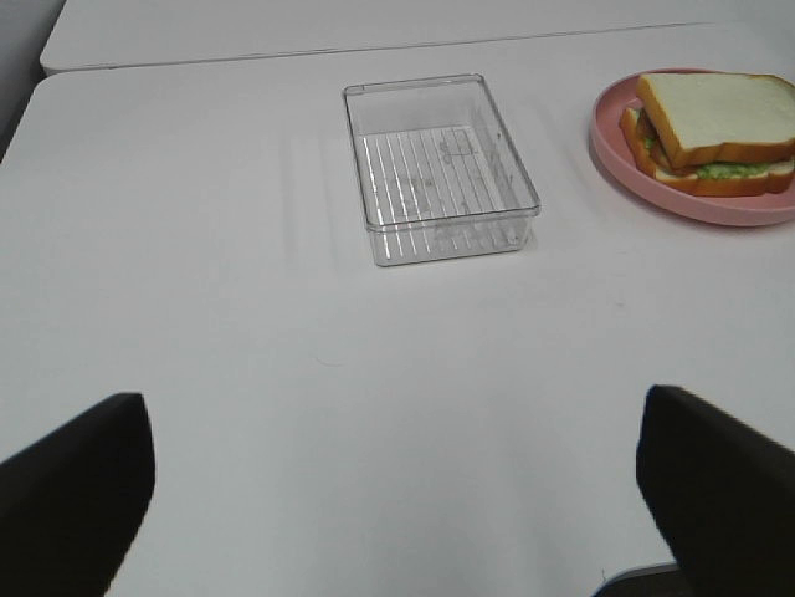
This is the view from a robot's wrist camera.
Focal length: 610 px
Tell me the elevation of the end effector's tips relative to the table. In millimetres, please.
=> 244
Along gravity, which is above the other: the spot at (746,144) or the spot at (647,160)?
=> spot at (746,144)
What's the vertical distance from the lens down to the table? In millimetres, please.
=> 356
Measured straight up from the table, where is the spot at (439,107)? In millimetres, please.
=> 20
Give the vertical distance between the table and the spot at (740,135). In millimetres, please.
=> 52
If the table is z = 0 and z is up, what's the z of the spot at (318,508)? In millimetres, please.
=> 0
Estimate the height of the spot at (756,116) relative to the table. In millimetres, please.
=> 52
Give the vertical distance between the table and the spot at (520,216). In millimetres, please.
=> 42
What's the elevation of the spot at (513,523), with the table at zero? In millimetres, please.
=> 0
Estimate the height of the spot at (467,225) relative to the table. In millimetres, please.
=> 32
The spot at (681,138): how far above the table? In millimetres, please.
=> 52
